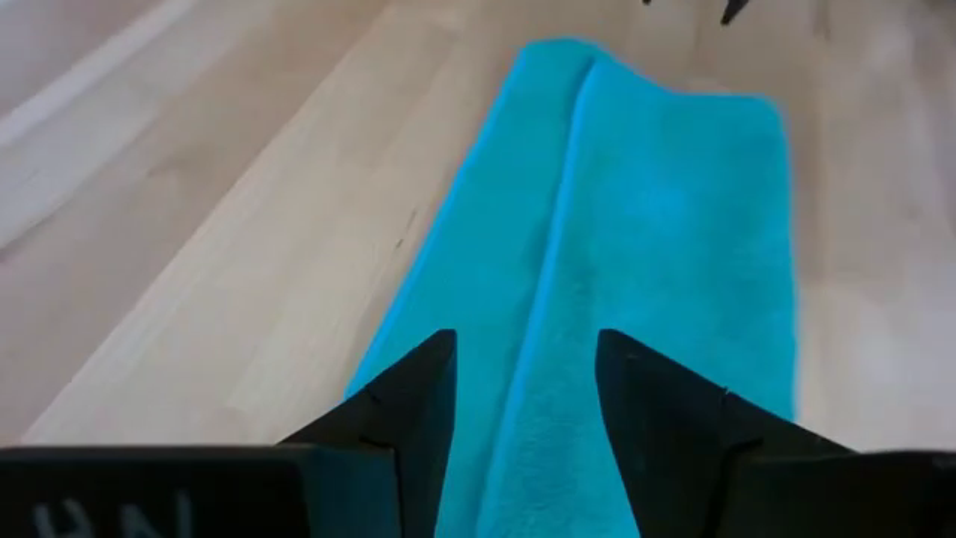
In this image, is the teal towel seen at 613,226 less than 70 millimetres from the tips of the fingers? Nope.
